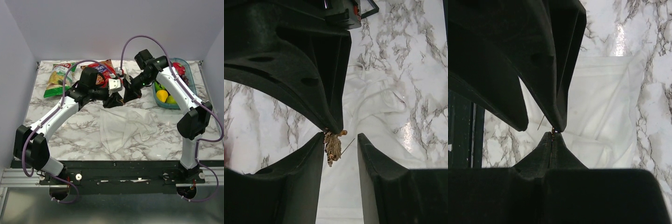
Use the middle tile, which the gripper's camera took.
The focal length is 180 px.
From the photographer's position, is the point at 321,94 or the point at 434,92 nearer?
the point at 321,94

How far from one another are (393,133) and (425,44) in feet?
0.793

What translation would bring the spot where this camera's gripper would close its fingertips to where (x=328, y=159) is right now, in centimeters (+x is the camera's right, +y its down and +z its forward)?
(-1.0, 1.8, -0.2)

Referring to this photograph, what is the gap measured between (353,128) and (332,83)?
251 mm

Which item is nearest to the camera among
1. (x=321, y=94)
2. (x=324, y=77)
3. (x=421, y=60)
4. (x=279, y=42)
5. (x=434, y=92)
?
(x=279, y=42)

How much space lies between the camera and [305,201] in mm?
82

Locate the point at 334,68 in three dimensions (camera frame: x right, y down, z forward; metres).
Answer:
(-0.001, -0.029, 0.122)

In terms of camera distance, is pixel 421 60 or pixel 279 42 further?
pixel 421 60

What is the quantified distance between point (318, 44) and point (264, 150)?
1.048 ft

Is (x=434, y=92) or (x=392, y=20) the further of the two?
(x=392, y=20)

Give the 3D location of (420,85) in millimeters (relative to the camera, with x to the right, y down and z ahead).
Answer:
(190, -60, 397)

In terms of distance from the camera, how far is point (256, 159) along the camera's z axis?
376 mm

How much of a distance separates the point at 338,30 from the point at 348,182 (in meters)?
0.293

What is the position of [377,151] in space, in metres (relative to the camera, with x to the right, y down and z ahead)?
(0.023, 0.022, 0.101)

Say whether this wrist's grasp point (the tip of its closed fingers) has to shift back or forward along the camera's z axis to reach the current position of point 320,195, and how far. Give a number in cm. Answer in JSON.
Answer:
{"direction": "forward", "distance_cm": 18.8}

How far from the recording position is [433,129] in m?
0.361

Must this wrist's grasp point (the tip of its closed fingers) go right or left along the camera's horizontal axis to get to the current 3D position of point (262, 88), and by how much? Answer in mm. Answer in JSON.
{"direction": "left", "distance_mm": 42}

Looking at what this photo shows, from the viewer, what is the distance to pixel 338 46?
4.63 inches

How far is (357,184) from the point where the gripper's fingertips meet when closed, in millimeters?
222

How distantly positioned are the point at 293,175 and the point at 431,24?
0.527 metres

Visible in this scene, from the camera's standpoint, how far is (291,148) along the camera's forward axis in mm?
377

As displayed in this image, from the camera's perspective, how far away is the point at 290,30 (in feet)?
0.207

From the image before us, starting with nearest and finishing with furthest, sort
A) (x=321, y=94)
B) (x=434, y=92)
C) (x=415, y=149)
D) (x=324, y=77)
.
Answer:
1. (x=321, y=94)
2. (x=324, y=77)
3. (x=415, y=149)
4. (x=434, y=92)

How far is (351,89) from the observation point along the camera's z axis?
1.329 ft

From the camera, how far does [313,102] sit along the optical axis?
110mm

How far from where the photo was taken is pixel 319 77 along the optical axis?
0.293 ft

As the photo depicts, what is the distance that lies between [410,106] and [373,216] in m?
0.350
